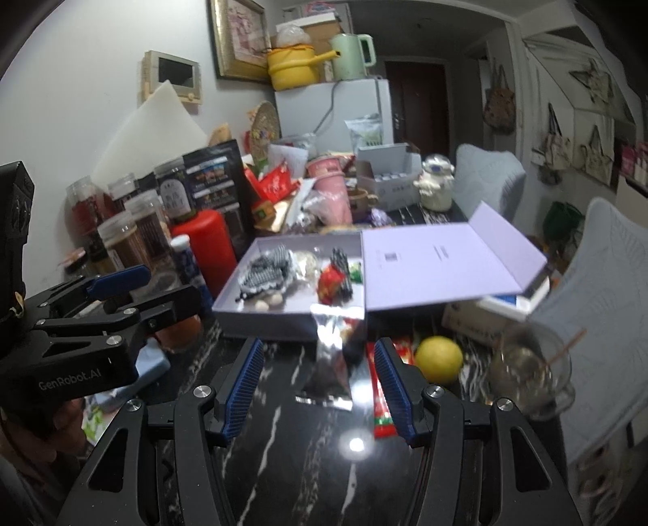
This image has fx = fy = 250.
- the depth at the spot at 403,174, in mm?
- 693 millimetres
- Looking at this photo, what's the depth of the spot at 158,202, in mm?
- 319 millimetres
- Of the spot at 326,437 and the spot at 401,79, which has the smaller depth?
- the spot at 326,437
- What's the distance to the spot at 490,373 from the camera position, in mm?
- 179 millimetres
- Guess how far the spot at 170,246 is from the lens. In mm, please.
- 350 millimetres
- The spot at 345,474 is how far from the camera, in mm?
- 192 millimetres
